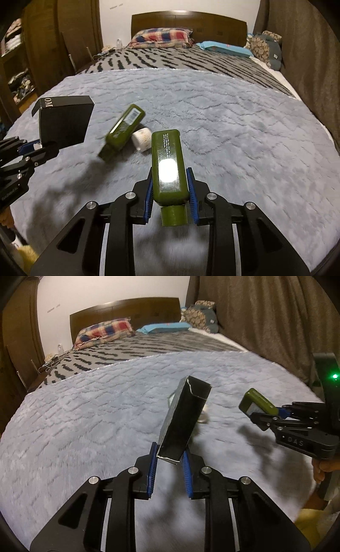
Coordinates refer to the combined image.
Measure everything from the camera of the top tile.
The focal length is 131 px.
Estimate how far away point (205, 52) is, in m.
0.907
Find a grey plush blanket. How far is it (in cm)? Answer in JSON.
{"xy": [234, 127], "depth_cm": 24.7}
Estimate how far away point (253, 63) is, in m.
0.836
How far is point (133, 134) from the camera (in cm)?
19.7
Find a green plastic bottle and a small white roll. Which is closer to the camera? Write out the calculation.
Green plastic bottle: at (169, 165), depth: about 9.6 cm
Small white roll: at (142, 138), depth: about 19.5 cm
Compare the depths: 9.6 < 19.5
Answer: green plastic bottle
